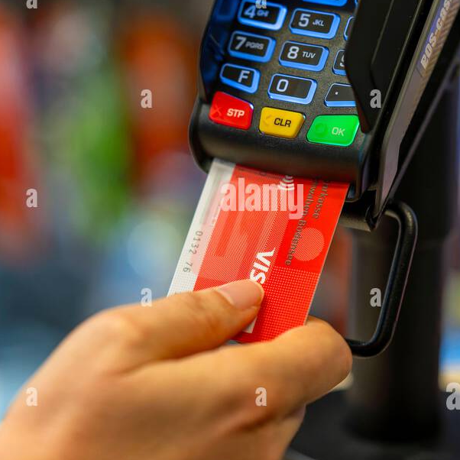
From the image, the width of the red credit card near (262, 240) is estimated at 2.1 inches.
Between the red credit card near (262, 240) and the black terminal stand near (405, 373), the greater distance from the camera belongs to the black terminal stand.
